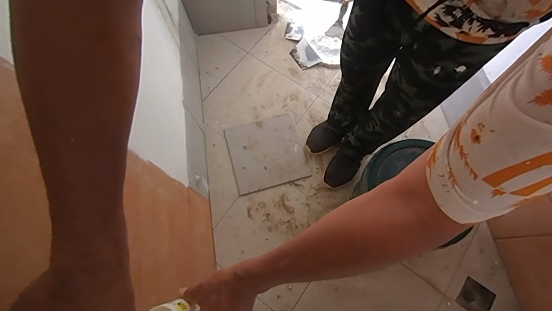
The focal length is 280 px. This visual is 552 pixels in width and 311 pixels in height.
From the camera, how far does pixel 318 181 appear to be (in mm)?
1175

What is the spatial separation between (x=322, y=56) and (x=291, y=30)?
0.24 metres

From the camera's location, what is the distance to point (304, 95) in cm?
132.9

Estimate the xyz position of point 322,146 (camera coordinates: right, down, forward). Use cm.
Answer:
(20.1, -3.8, 118.8)

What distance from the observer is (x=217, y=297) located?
1.247 ft

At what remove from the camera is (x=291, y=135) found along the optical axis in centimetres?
124.6

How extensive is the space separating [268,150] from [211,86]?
44.6cm

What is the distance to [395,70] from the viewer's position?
70.1 cm

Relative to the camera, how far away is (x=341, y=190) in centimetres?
115.6

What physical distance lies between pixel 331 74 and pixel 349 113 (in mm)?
376

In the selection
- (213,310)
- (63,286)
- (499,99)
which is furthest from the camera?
(213,310)

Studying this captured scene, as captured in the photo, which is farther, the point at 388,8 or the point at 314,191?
the point at 314,191

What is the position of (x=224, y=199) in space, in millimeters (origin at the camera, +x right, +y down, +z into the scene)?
(-215, 183, 1149)

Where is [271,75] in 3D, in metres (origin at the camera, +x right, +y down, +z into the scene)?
(-0.024, -0.404, 1.394)

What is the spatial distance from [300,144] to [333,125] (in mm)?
191

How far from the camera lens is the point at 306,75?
138.2 cm

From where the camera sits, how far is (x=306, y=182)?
1.18m

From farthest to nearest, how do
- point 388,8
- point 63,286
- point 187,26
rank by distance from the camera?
point 187,26 → point 388,8 → point 63,286

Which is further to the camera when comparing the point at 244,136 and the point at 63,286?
the point at 244,136

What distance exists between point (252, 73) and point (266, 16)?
0.33 m

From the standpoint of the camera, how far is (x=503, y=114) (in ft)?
0.60

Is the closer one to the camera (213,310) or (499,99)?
(499,99)

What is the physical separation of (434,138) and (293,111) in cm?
66.2
